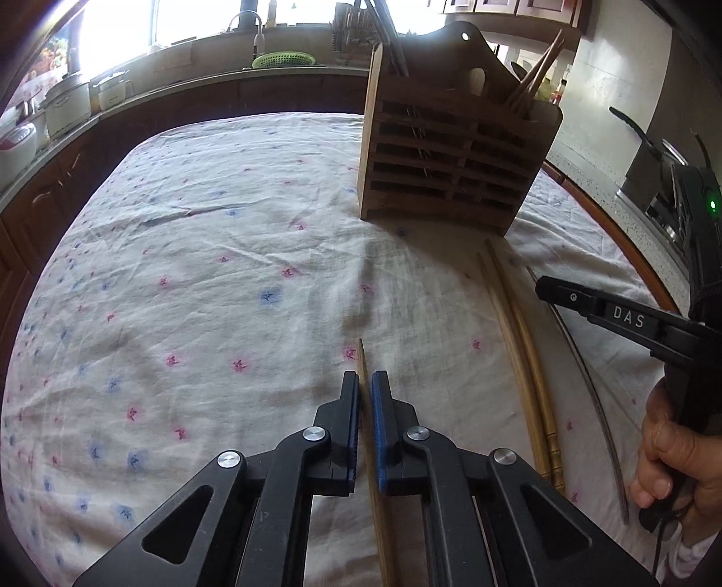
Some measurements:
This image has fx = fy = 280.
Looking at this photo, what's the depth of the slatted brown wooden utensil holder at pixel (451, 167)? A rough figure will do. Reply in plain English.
19 cm.

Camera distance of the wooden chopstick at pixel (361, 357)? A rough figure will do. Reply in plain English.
Close to 15 cm.

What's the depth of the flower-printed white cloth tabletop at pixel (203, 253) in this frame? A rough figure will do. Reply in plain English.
Estimated at 17 cm.

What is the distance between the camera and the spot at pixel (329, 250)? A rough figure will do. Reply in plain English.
Close to 19 cm.

